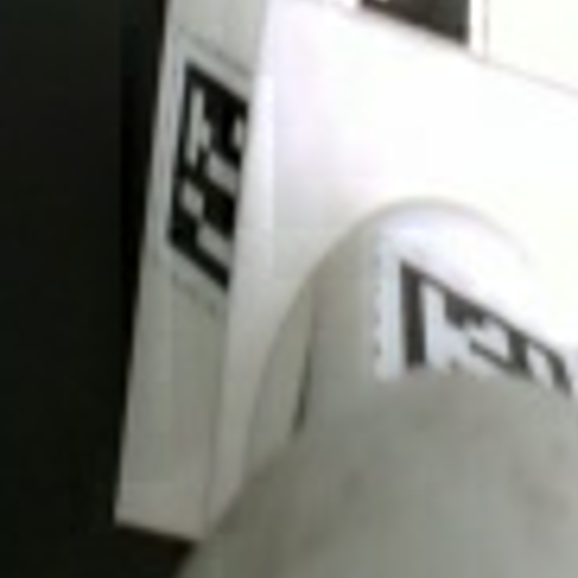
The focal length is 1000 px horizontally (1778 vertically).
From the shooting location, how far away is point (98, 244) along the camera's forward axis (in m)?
0.201

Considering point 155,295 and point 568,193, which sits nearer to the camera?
point 568,193

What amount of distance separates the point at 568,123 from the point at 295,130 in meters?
0.038

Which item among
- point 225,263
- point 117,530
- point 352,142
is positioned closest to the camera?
point 352,142

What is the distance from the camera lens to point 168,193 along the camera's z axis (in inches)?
7.40

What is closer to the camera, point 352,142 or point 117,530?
point 352,142

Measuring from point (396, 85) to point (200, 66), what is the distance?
5.7 cm

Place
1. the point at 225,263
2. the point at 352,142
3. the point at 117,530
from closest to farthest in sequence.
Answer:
the point at 352,142 → the point at 225,263 → the point at 117,530

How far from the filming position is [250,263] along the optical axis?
0.138 m

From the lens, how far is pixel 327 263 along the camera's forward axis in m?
0.131

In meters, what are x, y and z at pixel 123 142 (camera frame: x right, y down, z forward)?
(-0.032, -0.016, 0.198)

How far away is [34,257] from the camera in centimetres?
20.1

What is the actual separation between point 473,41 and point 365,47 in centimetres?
5.1

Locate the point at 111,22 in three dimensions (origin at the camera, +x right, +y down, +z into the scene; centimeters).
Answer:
(-3.4, -2.9, 19.4)

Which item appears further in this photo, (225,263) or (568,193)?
(225,263)

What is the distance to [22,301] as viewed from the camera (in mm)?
202

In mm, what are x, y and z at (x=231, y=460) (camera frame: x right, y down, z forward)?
(-8, 13, 143)

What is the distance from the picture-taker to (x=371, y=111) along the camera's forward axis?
5.28 inches

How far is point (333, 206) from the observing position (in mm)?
136

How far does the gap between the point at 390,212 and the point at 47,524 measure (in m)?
0.104

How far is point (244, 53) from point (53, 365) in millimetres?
58

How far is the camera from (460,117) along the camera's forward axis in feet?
0.442
